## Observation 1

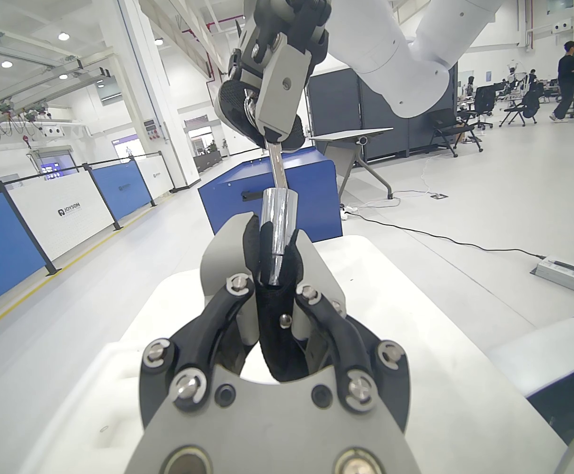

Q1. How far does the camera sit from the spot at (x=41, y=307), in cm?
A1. 184.2 cm.

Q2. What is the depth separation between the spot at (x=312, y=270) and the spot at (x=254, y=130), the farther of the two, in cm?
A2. 3.4 cm.

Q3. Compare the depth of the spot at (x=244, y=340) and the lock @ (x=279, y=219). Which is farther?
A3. The lock @ (x=279, y=219).

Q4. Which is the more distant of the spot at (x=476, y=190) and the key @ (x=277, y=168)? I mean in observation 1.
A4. The spot at (x=476, y=190).

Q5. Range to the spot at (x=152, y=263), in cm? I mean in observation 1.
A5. 222.5 cm.

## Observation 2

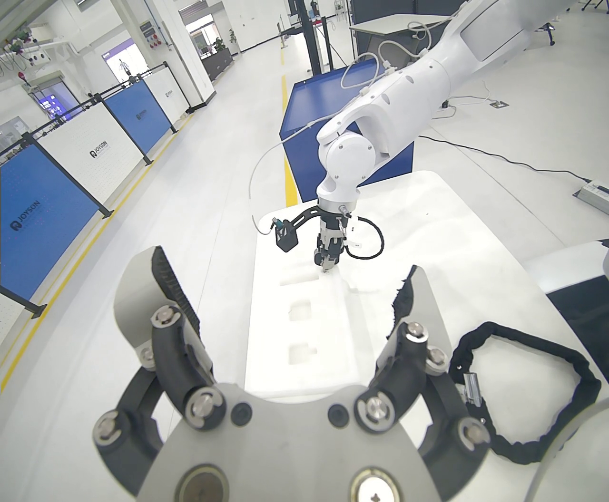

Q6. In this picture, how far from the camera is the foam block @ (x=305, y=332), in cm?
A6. 45.9 cm.

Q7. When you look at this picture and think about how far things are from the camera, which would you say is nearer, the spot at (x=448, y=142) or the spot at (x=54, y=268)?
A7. The spot at (x=448, y=142).

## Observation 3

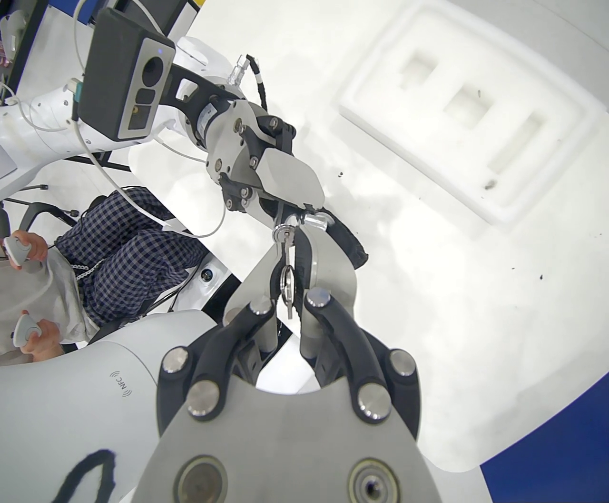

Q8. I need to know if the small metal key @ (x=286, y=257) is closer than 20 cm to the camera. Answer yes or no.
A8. Yes.

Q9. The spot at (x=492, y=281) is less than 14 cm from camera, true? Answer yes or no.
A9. No.

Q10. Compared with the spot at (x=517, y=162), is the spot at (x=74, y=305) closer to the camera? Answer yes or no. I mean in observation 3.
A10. No.

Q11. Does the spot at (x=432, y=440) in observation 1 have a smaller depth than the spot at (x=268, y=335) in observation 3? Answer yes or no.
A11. No.

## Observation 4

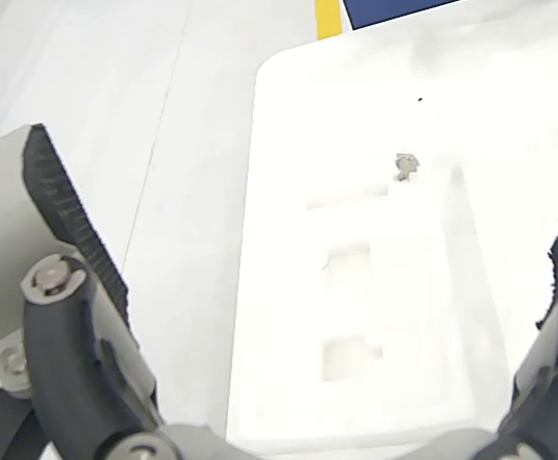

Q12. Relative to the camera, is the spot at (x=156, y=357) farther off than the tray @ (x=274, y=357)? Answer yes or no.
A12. Yes.

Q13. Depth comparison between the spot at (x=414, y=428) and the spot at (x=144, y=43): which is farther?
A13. The spot at (x=144, y=43).

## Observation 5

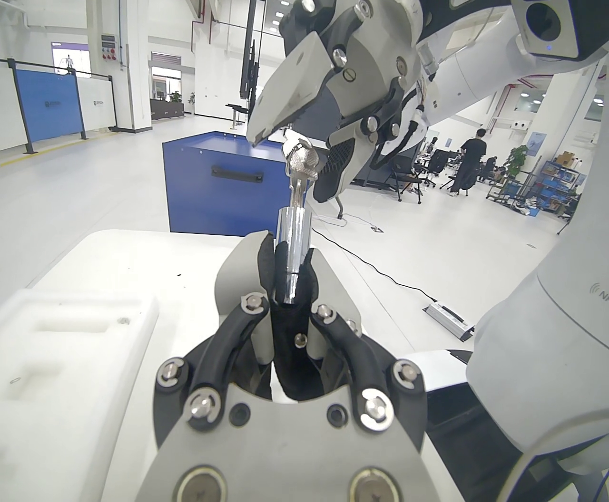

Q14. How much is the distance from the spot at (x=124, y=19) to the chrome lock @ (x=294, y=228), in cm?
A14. 692.9 cm.

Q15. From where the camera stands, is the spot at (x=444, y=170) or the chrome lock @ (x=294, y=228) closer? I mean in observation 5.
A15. The chrome lock @ (x=294, y=228).

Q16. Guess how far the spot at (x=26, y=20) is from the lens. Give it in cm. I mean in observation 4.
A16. 282.0 cm.

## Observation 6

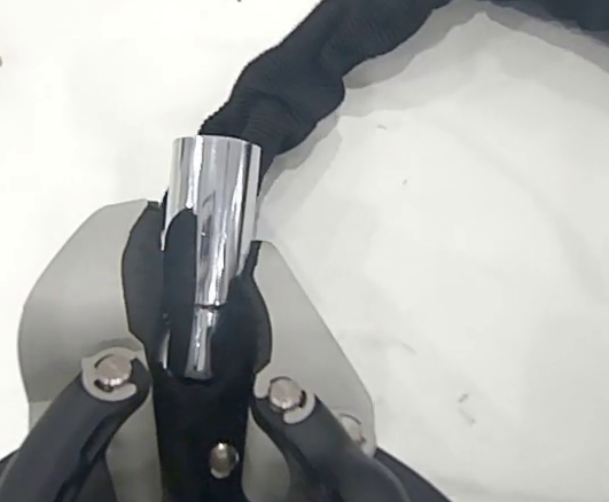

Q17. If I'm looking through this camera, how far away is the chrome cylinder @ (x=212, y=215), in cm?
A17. 11.7 cm.

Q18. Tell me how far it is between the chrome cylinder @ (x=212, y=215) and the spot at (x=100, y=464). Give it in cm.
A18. 5.7 cm.

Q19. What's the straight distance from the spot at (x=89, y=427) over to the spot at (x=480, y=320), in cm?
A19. 10.4 cm.

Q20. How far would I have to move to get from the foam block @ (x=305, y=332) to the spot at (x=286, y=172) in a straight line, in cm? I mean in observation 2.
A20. 205.1 cm.

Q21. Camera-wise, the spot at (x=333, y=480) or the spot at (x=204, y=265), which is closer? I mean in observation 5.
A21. The spot at (x=333, y=480).

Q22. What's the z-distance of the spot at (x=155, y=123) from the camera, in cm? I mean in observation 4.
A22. 186.3 cm.

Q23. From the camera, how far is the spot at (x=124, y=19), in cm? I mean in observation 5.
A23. 399.8 cm.

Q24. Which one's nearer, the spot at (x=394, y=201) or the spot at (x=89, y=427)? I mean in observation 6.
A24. The spot at (x=89, y=427).

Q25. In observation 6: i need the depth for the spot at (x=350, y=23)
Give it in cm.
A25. 15.4 cm.

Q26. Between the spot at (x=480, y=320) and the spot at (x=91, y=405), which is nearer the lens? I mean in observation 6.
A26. The spot at (x=91, y=405).

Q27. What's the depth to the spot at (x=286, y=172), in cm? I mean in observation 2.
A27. 226.0 cm.

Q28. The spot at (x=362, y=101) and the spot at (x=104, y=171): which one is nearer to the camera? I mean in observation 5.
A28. The spot at (x=362, y=101).

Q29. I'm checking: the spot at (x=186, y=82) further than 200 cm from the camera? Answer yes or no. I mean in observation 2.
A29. Yes.

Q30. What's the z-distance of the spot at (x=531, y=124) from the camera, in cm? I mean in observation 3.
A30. 27.6 cm.

